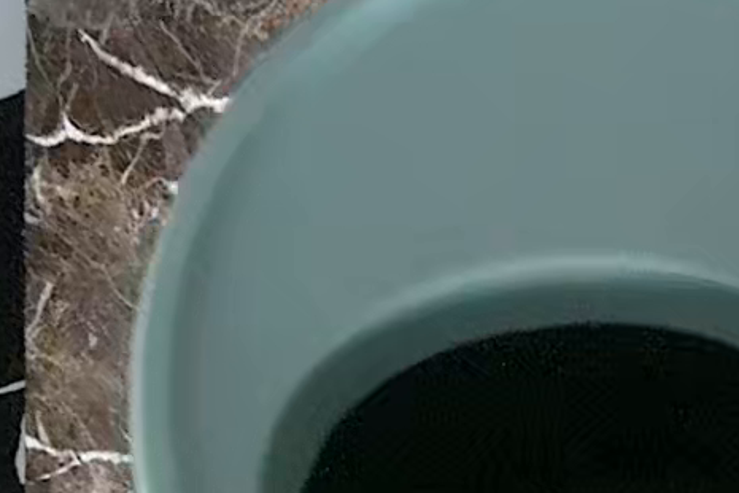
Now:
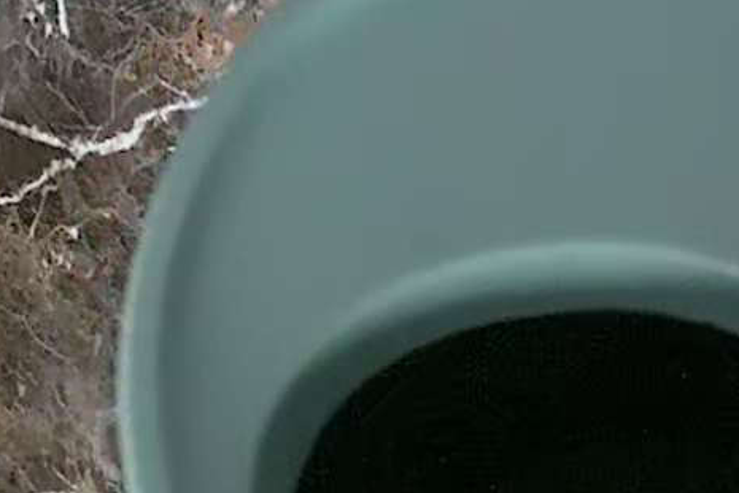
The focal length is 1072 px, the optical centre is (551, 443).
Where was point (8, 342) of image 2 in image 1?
[83, 289]
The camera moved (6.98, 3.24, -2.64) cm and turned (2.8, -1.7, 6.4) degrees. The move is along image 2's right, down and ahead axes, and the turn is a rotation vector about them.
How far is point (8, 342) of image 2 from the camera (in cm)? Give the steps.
Match in image 1: (83, 289)
Lens distortion: small, but non-square pixels can throw off triangulation
Depth by eye: about 60.8 cm
